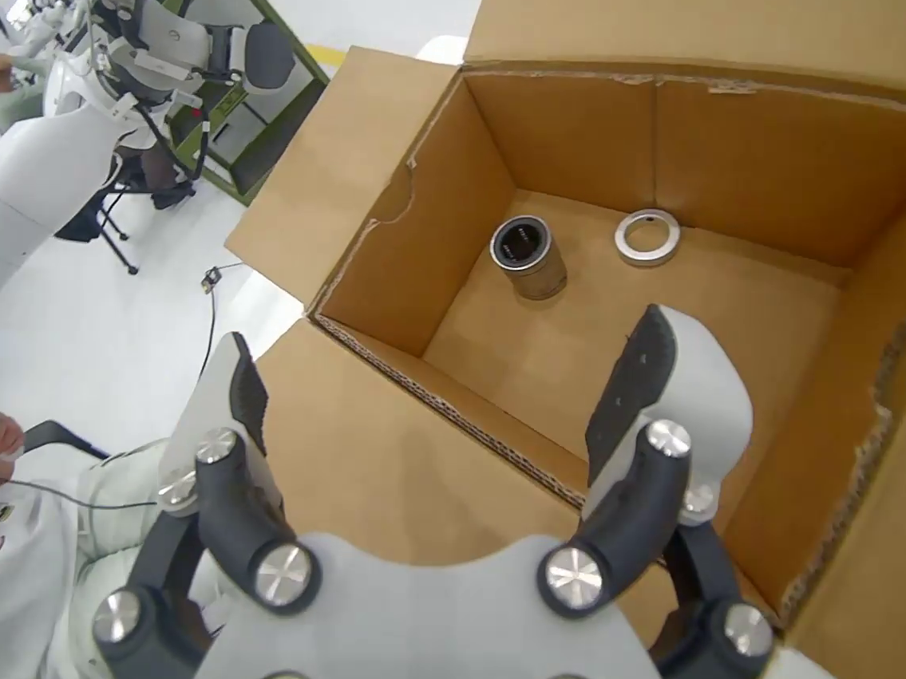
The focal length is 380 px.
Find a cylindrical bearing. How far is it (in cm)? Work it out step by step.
Location: (523, 247)
Opposite edges: (509, 220), (547, 297)
Apparent span = sqrt((547 - 509)^2 + (297 - 220)^2) = 86 px
Real span ≈ 7.8 cm
Distance from the camera = focal length * real span / apparent span = 380 * 7.8 / 86 = 34.5 cm
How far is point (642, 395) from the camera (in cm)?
8.5
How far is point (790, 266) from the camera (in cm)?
27.2
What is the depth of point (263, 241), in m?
0.32
